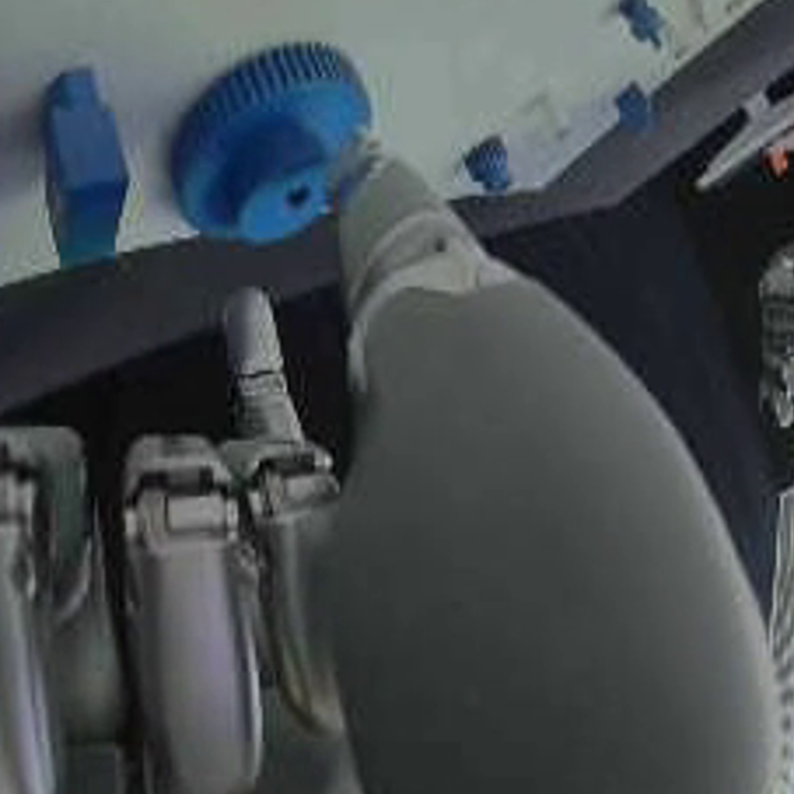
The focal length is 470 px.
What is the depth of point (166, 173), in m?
0.121
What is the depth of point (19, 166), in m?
0.084
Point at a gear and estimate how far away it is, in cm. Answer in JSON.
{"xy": [274, 141], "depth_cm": 11.3}
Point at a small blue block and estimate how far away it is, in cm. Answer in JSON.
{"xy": [85, 159], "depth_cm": 7.3}
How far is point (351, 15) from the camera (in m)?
0.108
